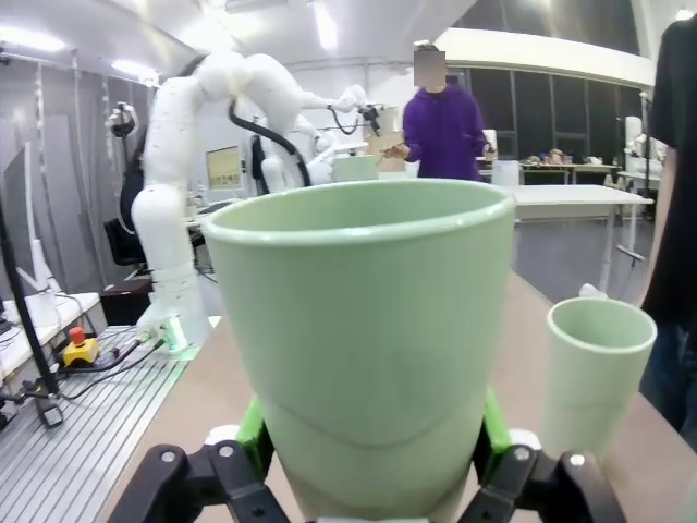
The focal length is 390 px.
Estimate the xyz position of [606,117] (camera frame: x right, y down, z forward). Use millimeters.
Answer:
(4279, -2652, 5112)

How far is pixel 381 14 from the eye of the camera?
146.71 inches

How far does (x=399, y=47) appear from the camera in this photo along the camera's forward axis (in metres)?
4.865

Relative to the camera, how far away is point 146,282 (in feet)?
7.683

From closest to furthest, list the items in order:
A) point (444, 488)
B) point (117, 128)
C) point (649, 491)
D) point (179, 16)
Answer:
point (444, 488), point (649, 491), point (117, 128), point (179, 16)

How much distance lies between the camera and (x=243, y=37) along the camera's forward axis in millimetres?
4021

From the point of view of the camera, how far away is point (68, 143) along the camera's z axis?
3.431m

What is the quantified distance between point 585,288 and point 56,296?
261.3 centimetres

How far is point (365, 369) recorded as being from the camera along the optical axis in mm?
70

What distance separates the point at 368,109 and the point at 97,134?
12.800 ft

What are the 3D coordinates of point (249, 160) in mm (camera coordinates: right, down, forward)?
(-856, -1001, 3200)

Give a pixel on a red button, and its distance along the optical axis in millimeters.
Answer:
(80, 349), 808 millimeters

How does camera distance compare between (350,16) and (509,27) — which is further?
(509,27)

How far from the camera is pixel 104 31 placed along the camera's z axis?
9.410 ft

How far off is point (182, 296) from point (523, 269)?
10.376ft

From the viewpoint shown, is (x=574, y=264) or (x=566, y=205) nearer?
(x=566, y=205)

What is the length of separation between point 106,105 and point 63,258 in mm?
2191

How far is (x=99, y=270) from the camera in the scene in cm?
421.0
